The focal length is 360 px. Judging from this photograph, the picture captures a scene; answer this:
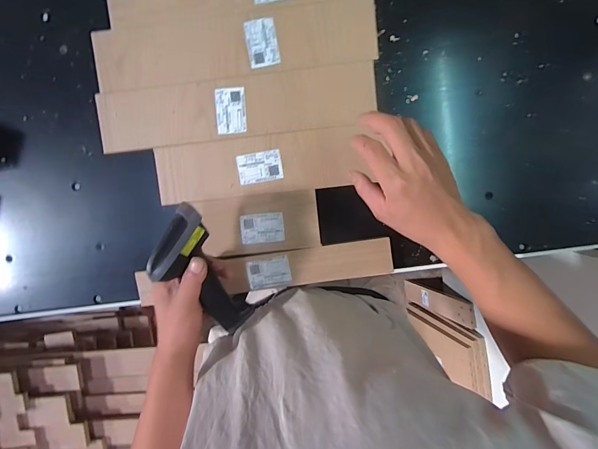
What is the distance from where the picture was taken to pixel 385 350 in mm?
356

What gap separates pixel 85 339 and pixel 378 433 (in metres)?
1.251

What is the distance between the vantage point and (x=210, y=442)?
0.996ft

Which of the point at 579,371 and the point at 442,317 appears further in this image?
the point at 442,317

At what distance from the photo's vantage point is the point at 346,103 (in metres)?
0.478

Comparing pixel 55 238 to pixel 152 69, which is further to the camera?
pixel 55 238

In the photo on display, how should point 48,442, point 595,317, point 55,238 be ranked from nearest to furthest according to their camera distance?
point 55,238
point 595,317
point 48,442

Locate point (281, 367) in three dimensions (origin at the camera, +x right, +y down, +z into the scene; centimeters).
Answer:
(-1.8, 14.5, 36.0)

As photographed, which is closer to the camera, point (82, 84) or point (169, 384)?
point (169, 384)

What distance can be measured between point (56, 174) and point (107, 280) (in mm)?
172

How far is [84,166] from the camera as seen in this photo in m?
0.522

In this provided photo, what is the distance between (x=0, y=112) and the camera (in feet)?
1.726

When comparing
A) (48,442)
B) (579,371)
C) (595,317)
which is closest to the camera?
(579,371)

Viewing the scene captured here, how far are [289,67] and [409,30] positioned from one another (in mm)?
173

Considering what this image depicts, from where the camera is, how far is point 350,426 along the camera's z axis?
0.259 m

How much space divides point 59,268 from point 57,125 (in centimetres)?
21.3

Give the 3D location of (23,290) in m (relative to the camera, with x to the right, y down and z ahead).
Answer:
(-0.427, 0.102, 0.552)

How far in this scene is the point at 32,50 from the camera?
0.509m

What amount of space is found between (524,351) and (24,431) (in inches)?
49.88

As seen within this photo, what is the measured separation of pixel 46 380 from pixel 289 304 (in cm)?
95.6

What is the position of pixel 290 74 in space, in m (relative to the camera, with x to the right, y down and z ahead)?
(-0.012, -0.202, 0.479)

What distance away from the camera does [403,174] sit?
0.356 metres

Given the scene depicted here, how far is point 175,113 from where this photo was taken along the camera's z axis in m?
0.490
